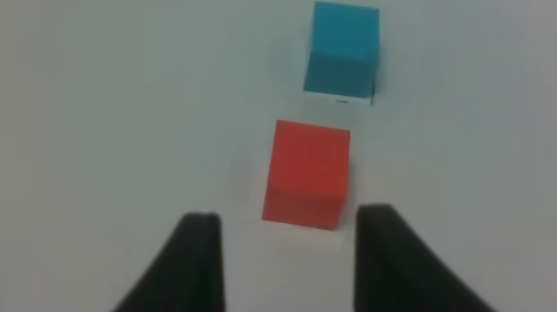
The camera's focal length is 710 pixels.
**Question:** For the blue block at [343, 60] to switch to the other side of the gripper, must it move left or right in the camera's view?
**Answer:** left

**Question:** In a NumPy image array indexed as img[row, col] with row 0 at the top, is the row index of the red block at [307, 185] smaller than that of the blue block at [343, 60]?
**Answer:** no

